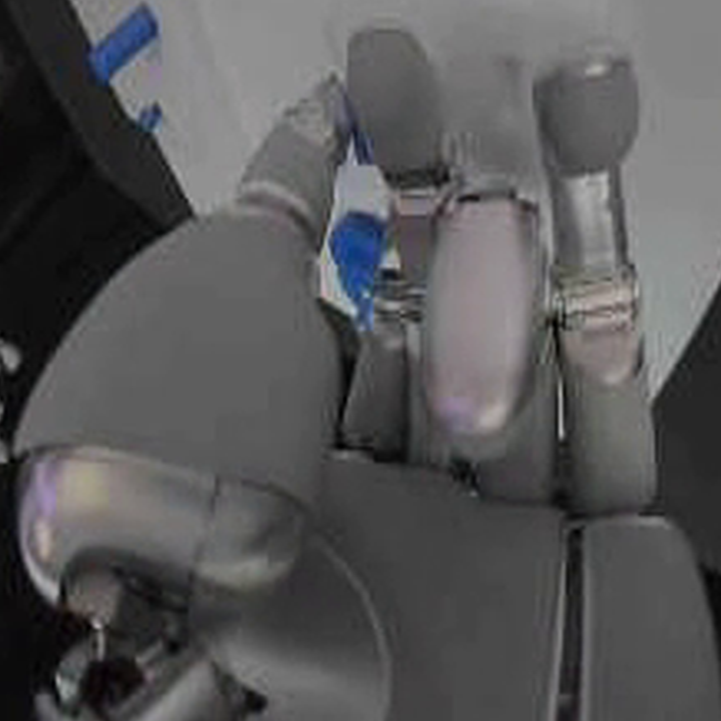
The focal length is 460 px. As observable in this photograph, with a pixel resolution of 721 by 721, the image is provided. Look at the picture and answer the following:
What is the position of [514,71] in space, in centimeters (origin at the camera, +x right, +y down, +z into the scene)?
(4.3, -5.9, 10.6)

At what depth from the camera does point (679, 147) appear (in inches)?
4.02

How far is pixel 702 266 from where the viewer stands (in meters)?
0.126

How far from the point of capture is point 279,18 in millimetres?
142

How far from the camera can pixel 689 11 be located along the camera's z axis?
0.075 metres

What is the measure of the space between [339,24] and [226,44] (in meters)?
0.085

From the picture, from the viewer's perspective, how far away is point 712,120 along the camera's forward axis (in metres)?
0.091

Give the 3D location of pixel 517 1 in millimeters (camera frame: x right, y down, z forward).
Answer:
(40, -67, 90)

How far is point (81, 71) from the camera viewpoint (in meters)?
0.369

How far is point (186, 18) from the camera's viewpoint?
0.171 m

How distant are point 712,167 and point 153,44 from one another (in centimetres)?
25.0

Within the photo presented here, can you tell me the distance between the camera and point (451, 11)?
102 mm

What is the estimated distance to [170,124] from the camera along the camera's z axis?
0.261 m

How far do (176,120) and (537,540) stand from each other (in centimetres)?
26.8

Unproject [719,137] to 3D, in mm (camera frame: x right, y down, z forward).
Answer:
(97, -40, 93)

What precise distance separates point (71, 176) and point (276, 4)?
1.480 meters
